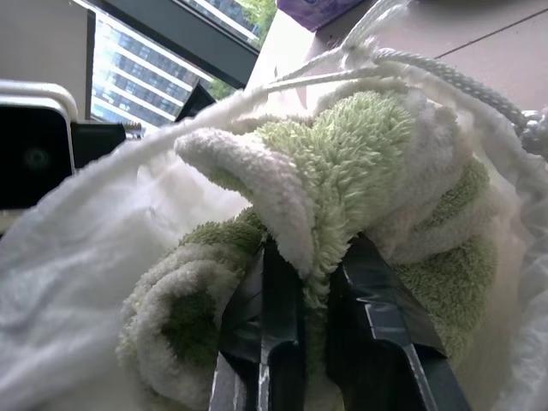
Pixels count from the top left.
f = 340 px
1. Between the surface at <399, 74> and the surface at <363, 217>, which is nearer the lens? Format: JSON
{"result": "surface at <363, 217>"}
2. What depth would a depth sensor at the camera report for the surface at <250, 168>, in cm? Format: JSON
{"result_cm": 6.5}
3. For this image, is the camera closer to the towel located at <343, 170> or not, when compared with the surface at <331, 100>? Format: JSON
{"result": true}
